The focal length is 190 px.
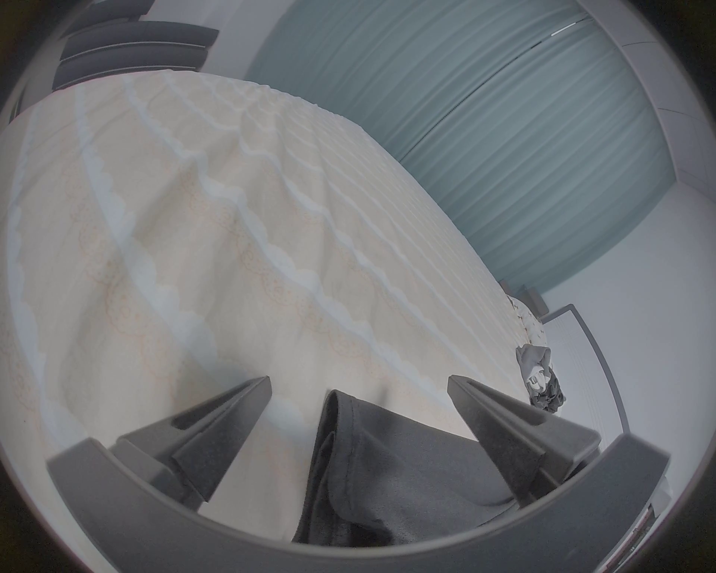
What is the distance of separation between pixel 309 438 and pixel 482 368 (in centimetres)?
29.7

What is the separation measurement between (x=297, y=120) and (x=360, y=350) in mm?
447

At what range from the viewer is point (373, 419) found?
0.311 ft

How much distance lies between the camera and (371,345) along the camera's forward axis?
14.2cm

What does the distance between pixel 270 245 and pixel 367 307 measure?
0.09 meters

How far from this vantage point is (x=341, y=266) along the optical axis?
0.536 ft

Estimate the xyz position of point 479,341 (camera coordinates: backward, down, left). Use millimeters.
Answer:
(-312, 101, -224)

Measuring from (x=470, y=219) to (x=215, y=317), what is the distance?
5.315 ft

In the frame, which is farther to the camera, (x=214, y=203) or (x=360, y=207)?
(x=360, y=207)

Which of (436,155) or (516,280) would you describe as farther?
(516,280)

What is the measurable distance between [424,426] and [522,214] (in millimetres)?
1690

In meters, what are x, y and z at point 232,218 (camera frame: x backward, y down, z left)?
(-0.110, -0.045, 0.082)

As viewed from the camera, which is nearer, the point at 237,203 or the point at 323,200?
the point at 237,203

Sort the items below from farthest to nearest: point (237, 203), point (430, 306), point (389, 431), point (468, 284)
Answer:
point (468, 284) → point (430, 306) → point (237, 203) → point (389, 431)

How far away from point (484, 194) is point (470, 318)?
1.31 meters

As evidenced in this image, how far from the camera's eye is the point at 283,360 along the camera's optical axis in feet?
0.31

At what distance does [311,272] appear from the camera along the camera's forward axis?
135 millimetres

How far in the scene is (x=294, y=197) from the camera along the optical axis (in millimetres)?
166

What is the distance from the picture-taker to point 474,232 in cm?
134.0

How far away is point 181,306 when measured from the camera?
2.71 inches

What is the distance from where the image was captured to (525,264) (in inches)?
52.53

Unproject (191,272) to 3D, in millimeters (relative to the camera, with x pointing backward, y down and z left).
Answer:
(-79, -7, 83)

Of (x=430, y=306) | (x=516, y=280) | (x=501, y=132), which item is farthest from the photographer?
(x=516, y=280)
